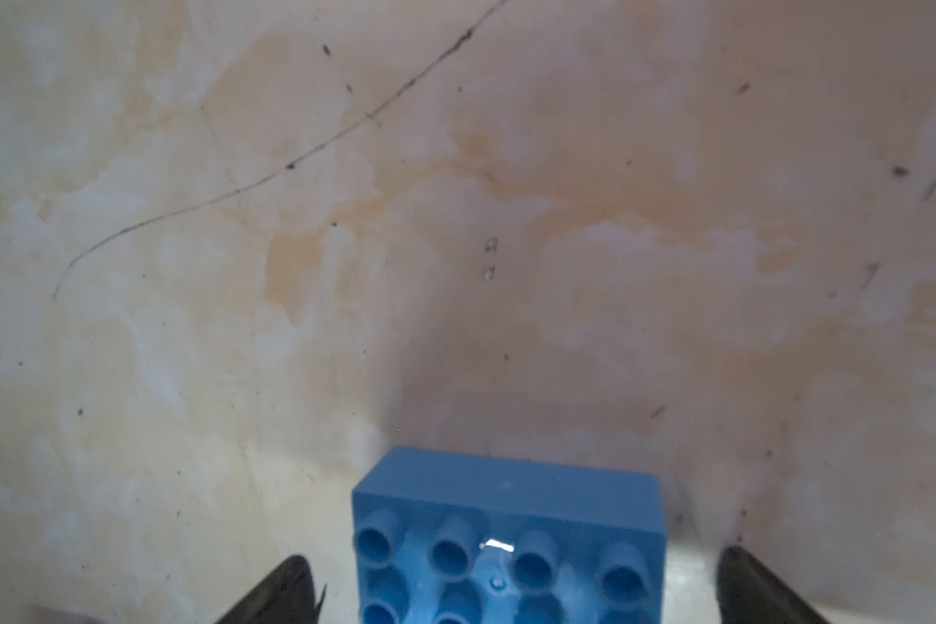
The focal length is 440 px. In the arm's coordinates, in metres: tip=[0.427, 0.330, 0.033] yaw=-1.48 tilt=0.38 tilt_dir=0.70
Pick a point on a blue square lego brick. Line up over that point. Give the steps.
Blue square lego brick: pixel (512, 557)
Where the gripper would land: (516, 577)
Error right in the picture ≈ 0.001 m
Error up in the picture ≈ 0.012 m
Picture right, in the arm's axes = (cos(yaw), sin(yaw)) = (cos(-1.48), sin(-1.48)) = (0.091, -0.996)
Picture up, in the arm's axes = (-sin(yaw), cos(yaw)) = (0.996, 0.091)
Move = error right * picture right + error up * picture up = 0.001 * (0.091, -0.996) + 0.012 * (0.996, 0.091) = (0.012, 0.000) m
Goal = tip + move = (0.427, 0.330) + (0.012, 0.000) = (0.439, 0.330) m
Length of the move = sqrt(0.012^2 + 0.000^2) = 0.012 m
Lined up before the move (within 0.02 m)? 0.012 < 0.02, so yes
